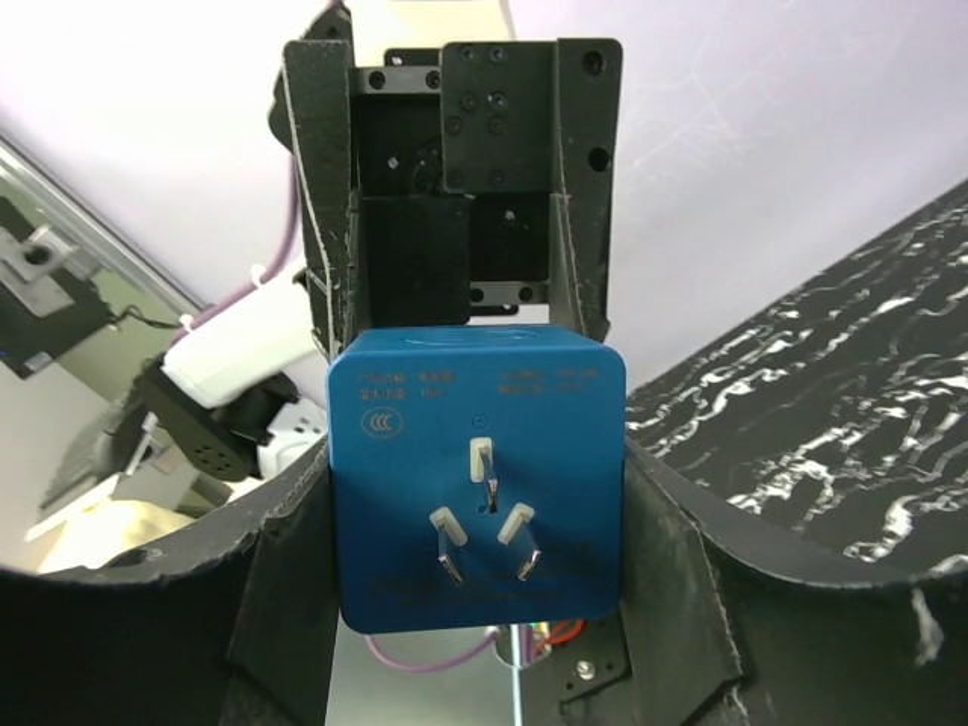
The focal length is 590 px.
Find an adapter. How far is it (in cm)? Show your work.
Pixel: (478, 434)
Edges: (334, 482), (622, 471)
Apparent size = sqrt((622 - 334)^2 + (482 - 471)^2) = 288 px
True size: about 5.7 cm
Depth = focal length * true size / apparent size = 590 * 5.7 / 288 = 11.7 cm
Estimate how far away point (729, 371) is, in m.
0.65
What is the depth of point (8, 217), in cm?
68.6
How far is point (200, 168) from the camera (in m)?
0.67
